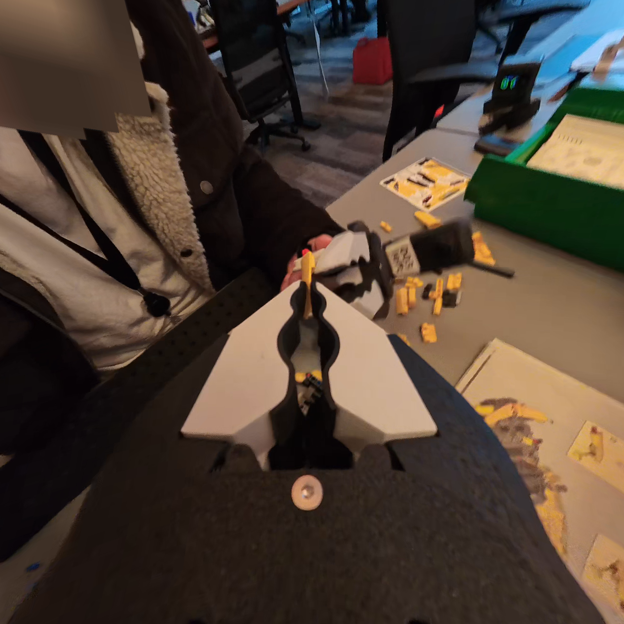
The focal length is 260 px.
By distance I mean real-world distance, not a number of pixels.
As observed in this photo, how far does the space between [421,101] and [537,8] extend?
1.675ft

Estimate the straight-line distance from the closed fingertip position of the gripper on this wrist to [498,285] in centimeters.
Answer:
31.1

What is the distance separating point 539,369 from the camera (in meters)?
0.275

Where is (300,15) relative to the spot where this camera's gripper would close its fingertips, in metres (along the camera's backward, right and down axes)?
(-4.592, -0.208, -5.359)

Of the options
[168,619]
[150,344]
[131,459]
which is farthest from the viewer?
[150,344]

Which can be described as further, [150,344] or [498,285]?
[150,344]

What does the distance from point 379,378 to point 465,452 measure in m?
0.027

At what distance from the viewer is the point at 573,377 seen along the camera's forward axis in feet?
0.875

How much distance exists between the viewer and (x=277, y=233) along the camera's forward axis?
0.389 m

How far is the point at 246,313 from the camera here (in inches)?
15.43

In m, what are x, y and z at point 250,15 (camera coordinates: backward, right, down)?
(-1.535, -0.359, -1.736)

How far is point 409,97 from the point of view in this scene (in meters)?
0.889

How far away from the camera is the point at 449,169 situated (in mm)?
500

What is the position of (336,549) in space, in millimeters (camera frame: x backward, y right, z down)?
(-43, 4, 39)

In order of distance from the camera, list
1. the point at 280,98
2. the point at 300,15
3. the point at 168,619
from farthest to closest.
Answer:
the point at 300,15 > the point at 280,98 > the point at 168,619

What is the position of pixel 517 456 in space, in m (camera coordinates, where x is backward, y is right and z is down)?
(-0.240, 0.188, 0.133)

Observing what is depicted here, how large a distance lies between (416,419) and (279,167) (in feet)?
7.860

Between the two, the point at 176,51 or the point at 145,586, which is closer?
the point at 145,586

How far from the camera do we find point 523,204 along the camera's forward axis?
1.120ft

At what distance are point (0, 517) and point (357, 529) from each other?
0.487 meters

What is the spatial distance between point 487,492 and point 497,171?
1.346ft

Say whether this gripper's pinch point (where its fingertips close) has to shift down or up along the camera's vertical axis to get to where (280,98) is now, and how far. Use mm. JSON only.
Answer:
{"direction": "up", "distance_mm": 1592}

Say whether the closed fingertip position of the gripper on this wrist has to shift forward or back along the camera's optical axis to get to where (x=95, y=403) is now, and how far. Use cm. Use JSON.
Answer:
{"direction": "forward", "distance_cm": 19.9}

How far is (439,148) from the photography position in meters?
0.548

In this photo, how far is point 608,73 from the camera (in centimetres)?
55.9

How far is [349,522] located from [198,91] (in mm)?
401

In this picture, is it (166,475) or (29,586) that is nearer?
(166,475)
